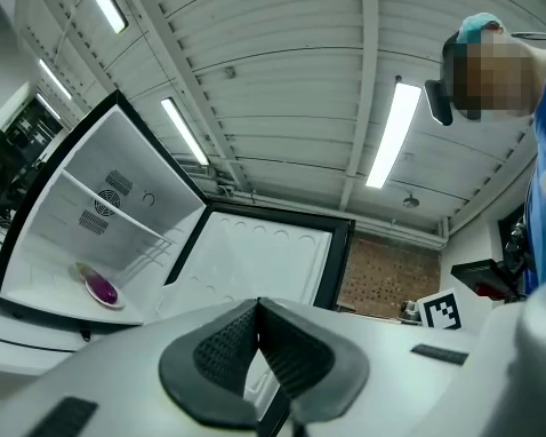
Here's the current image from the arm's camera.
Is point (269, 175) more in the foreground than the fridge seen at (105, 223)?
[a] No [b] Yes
a
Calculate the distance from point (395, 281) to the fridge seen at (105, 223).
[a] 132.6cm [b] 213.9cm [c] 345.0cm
c
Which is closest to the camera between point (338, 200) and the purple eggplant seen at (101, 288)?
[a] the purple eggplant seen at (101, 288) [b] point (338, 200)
a
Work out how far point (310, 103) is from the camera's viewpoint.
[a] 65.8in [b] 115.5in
a
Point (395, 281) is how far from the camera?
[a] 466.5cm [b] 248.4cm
b
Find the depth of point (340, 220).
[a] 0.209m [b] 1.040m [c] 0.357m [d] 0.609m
c
